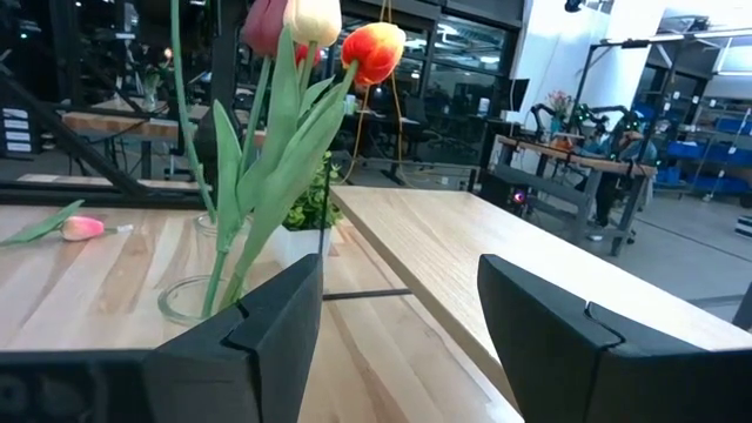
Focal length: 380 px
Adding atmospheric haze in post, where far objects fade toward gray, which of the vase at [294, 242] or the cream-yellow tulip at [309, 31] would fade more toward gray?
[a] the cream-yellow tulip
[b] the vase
b
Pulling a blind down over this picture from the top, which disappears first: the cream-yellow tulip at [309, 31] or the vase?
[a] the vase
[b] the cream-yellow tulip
b
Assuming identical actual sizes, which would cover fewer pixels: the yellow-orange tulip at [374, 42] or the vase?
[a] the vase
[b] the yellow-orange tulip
a
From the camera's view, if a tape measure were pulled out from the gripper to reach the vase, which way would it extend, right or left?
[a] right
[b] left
b
